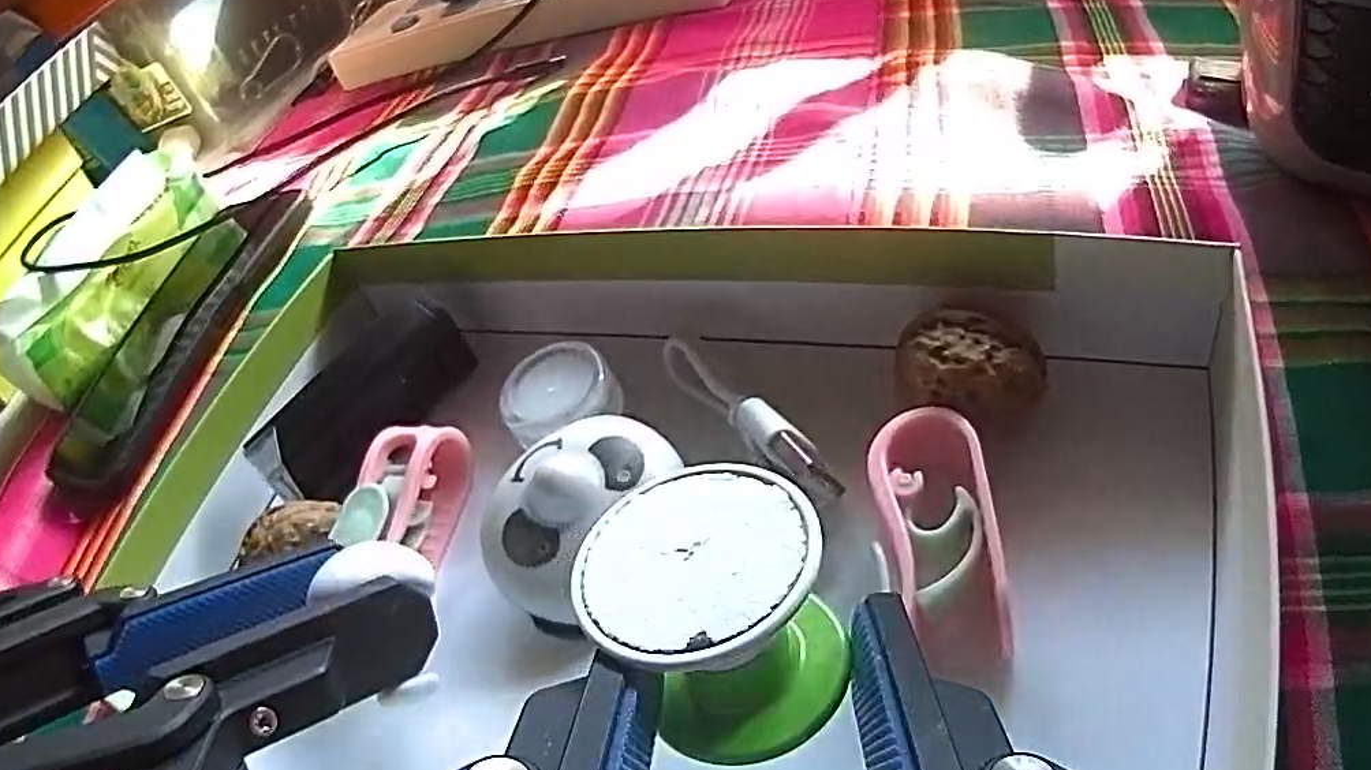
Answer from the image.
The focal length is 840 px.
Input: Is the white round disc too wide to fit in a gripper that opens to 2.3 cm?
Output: yes
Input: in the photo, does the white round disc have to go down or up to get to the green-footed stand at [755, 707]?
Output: down
